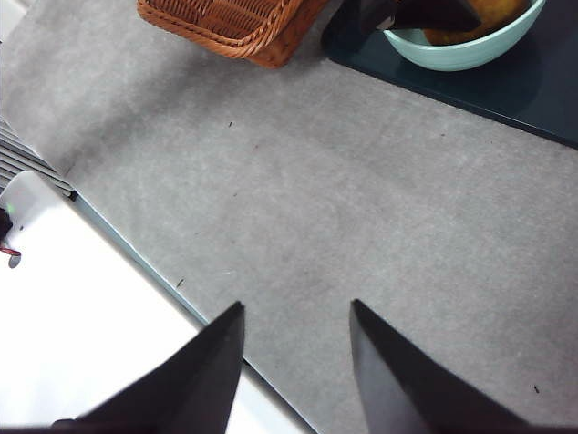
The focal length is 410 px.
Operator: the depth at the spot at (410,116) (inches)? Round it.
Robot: Its depth is about 13 in.
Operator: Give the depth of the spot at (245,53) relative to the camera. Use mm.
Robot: The depth is 334 mm.
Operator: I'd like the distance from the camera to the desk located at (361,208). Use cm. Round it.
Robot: Roughly 32 cm.
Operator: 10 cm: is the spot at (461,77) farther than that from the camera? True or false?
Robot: true
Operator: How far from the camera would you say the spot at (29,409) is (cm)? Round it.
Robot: That's 38 cm.
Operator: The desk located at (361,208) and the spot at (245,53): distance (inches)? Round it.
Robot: Around 6 in.
